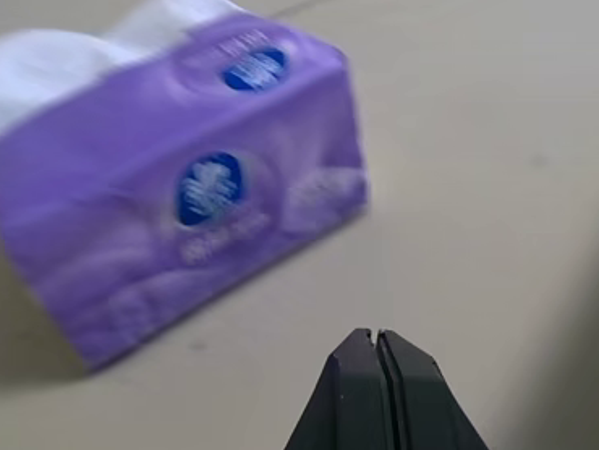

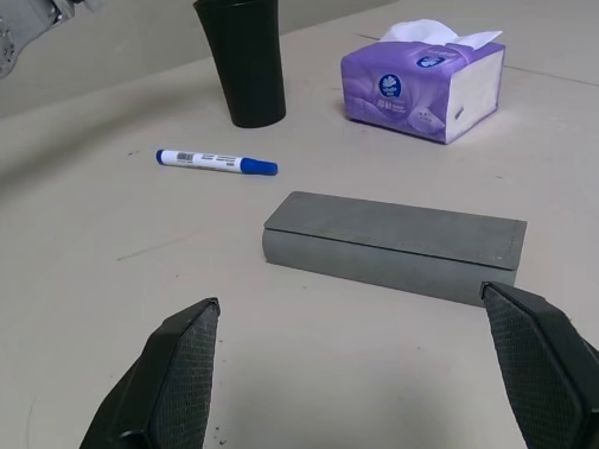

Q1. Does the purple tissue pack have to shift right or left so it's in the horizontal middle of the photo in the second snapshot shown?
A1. left

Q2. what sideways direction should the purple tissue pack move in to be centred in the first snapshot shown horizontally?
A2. right

